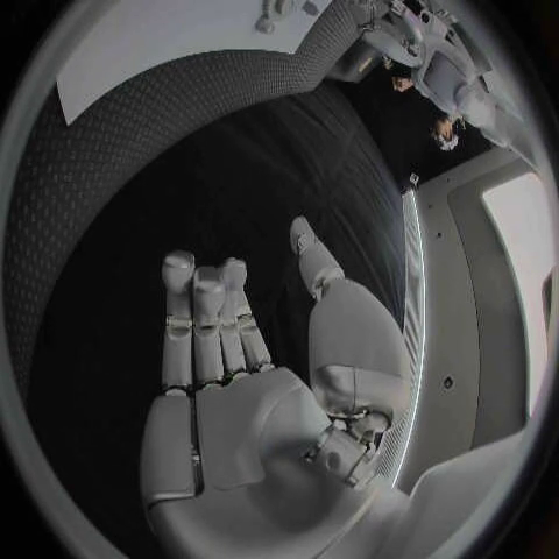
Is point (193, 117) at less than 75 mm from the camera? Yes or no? no
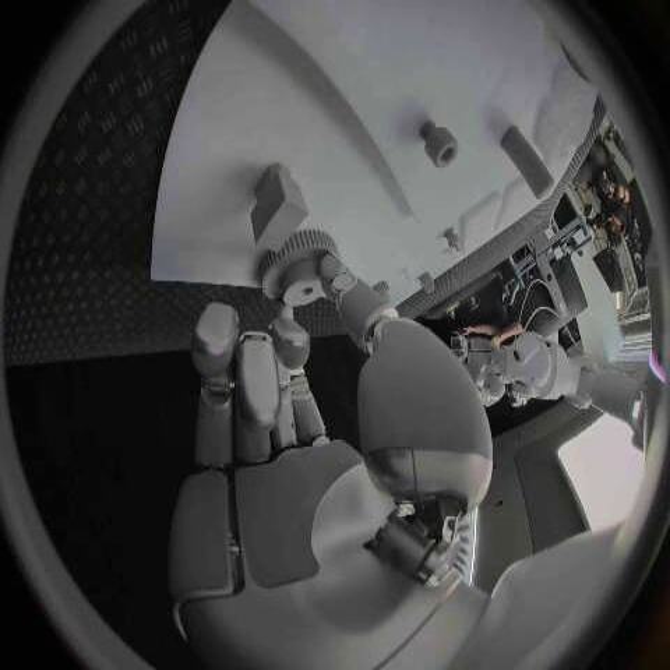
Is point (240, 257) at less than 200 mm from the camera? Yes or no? yes
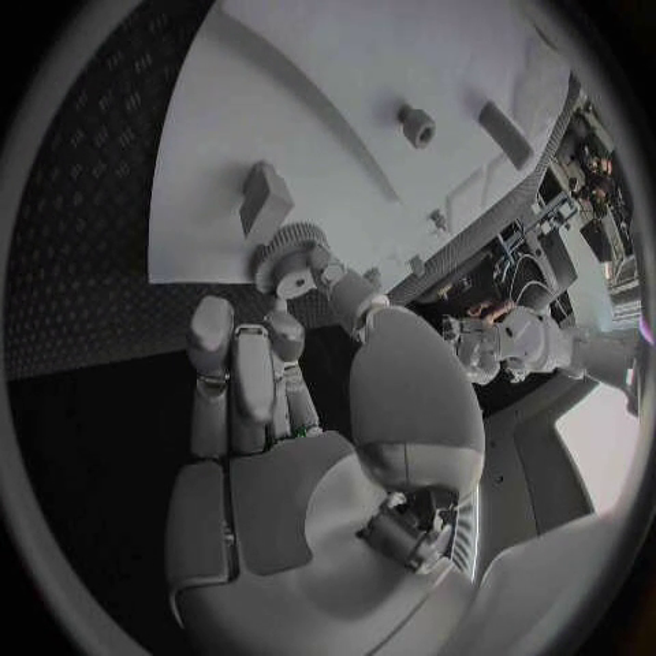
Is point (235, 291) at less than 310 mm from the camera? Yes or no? yes
